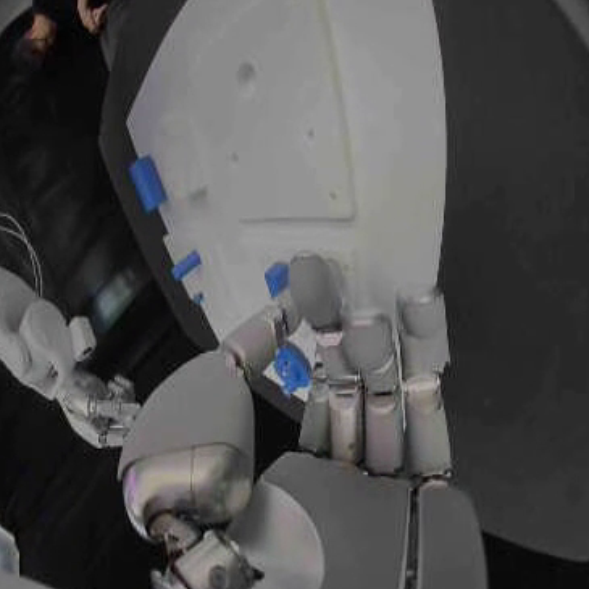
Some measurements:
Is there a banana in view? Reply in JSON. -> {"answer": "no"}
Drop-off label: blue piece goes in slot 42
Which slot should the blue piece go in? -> slot 42
Between the board seen at 291,87 and pixel 179,133, how far is it? -> about 129 millimetres
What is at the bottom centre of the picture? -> a grey robot hand
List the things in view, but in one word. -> robotics
